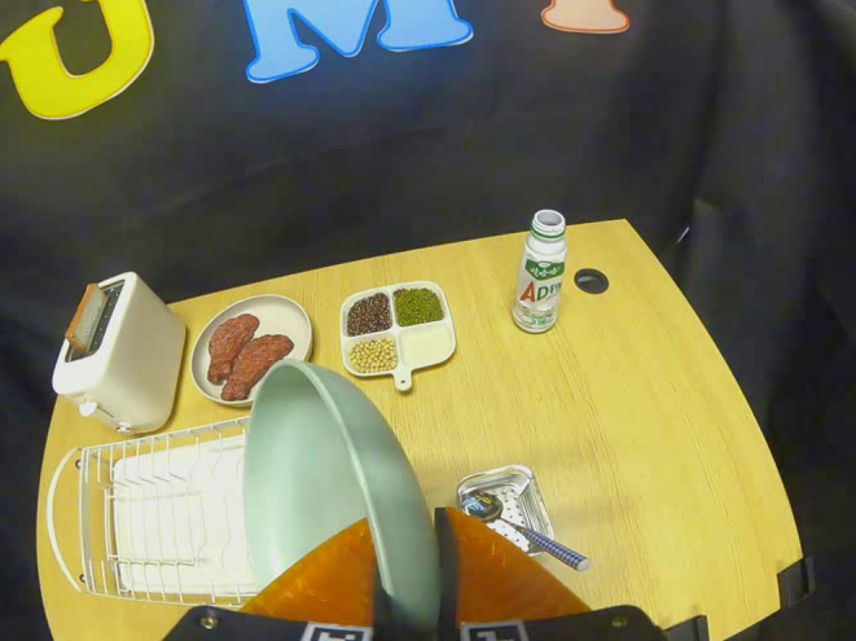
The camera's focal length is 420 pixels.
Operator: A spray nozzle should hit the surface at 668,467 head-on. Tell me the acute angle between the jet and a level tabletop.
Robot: 90°
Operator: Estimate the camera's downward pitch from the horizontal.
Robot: 51°
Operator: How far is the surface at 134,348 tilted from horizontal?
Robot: 89°
